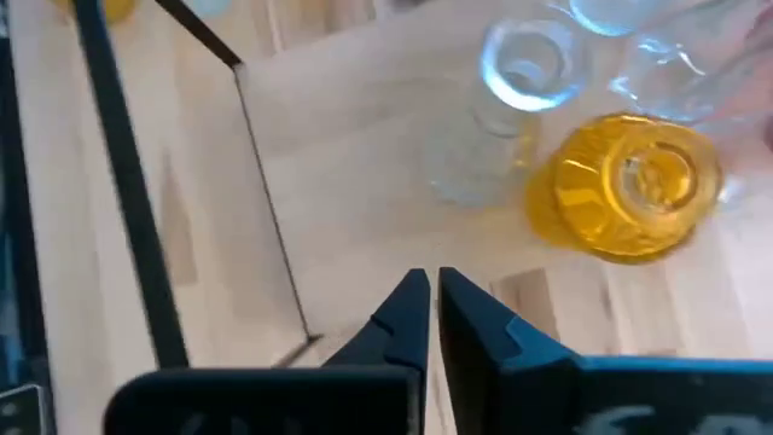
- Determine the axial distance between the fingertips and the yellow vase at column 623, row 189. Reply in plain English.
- Around 60 mm to go.
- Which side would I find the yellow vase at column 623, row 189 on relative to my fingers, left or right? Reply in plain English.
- Looks like right.
